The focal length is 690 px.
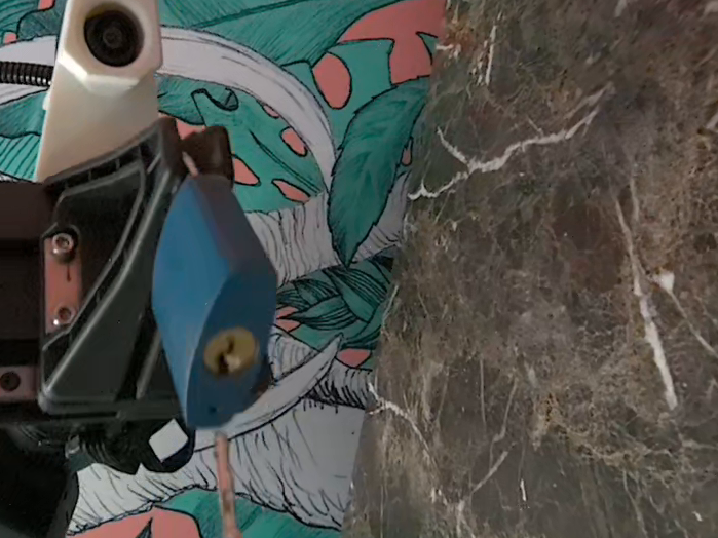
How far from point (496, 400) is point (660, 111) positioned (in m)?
0.17

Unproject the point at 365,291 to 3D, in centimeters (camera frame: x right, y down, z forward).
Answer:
(-0.1, 1.8, 67.7)

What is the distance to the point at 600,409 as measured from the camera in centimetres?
30.2

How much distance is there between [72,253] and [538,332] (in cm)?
23.7

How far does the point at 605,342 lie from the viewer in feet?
0.99

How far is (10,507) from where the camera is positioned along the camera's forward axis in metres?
0.27

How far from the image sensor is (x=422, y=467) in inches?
18.89

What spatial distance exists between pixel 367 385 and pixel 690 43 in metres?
0.47

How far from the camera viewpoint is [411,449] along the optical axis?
505 millimetres

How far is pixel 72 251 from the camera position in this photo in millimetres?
193

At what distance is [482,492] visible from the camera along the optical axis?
0.39m

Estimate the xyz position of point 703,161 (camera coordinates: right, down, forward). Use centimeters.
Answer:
(11.5, -3.6, 26.1)

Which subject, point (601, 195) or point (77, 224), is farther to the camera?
point (601, 195)

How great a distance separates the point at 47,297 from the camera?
189mm

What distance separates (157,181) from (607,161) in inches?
8.83

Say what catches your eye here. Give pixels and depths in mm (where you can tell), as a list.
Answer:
- thin key (229, 500)
- padlock (217, 282): 123 mm
